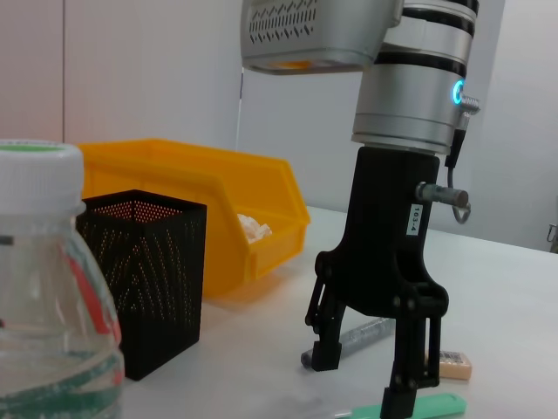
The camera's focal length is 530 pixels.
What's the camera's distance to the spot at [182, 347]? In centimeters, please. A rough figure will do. Estimated at 40 centimeters.
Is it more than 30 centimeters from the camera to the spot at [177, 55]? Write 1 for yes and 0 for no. 1
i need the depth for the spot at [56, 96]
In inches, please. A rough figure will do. Around 23 inches.
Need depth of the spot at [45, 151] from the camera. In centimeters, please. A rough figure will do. It's about 15 centimeters away.
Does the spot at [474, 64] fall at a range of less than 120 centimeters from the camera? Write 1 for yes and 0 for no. 1
